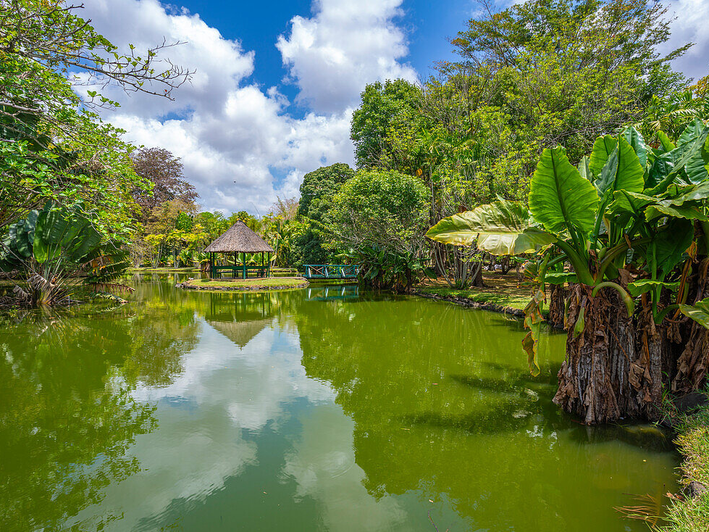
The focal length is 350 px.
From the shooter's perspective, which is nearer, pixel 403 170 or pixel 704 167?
pixel 704 167

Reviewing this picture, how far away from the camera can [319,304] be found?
40.9ft

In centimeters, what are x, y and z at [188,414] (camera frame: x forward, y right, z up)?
(388, -178, -161)

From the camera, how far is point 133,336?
745cm

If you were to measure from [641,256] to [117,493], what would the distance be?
4.96 m

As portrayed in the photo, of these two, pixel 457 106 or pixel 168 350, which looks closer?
pixel 168 350

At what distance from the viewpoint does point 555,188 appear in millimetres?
2985

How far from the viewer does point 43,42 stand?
12.4 feet

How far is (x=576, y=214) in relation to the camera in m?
3.03

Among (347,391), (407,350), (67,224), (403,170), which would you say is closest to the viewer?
(347,391)

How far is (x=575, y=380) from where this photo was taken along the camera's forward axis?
3364 mm

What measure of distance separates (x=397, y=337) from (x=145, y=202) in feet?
95.5

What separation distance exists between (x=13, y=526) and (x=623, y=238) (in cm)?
510

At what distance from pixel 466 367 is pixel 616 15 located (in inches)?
691

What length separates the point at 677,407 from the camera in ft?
10.3

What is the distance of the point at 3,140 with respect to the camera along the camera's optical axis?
3.84 metres

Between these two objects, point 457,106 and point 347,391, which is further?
point 457,106

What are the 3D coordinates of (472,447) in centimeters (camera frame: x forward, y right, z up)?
(308, 105, -161)

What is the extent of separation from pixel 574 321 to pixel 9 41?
6.57m

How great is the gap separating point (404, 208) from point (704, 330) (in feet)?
35.4

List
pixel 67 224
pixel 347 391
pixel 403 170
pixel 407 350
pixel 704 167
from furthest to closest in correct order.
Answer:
pixel 403 170 > pixel 67 224 > pixel 407 350 > pixel 347 391 > pixel 704 167

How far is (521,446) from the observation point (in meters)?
3.07

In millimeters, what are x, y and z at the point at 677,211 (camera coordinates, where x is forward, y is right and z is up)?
(2572, 2459, 416)
